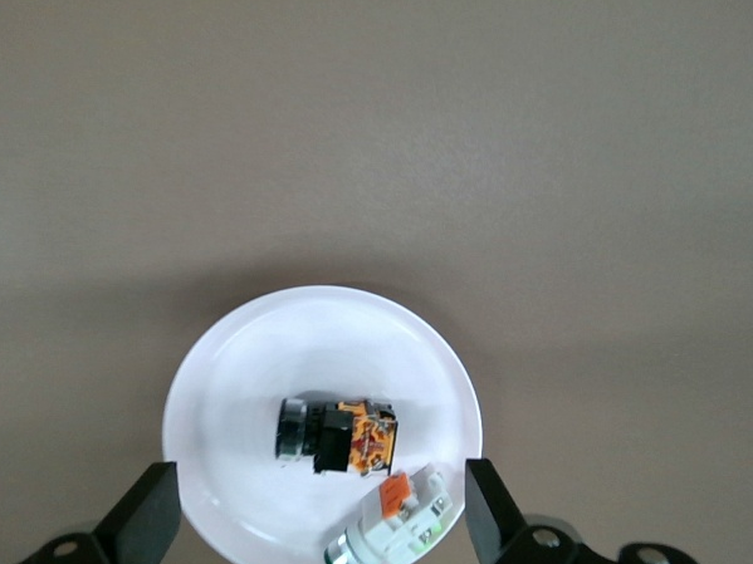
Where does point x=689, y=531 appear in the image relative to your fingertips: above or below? below
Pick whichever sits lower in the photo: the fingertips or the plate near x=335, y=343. the fingertips
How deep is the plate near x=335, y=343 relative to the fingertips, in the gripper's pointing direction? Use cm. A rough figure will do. 13
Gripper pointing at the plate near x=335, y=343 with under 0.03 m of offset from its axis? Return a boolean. true
